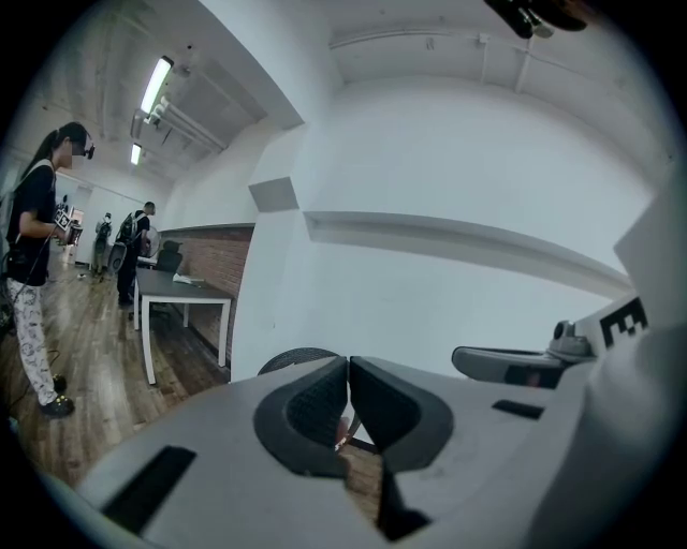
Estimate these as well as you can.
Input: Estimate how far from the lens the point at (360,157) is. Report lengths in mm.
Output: 859 millimetres.
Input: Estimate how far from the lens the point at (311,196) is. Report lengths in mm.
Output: 935 millimetres.
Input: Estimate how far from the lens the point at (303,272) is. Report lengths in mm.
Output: 1046 millimetres.
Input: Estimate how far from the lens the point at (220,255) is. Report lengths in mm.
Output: 1510 millimetres.
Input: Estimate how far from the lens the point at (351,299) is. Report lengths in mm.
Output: 932 millimetres.
